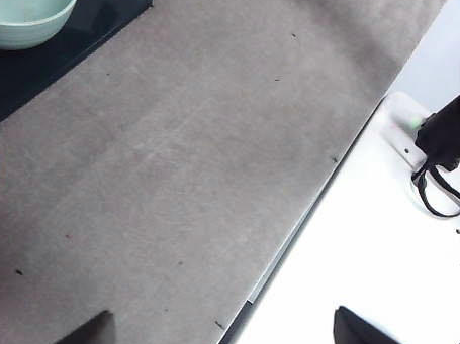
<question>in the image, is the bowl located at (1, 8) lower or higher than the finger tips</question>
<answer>In the image, the bowl located at (1, 8) appears higher than the finger tips.</answer>
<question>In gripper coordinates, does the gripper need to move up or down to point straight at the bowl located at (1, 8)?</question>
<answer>Go up.</answer>
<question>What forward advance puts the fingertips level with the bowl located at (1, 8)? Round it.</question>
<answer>Around 35 cm to go.</answer>
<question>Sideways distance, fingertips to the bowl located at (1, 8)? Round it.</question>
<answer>20 cm to the left or so.</answer>
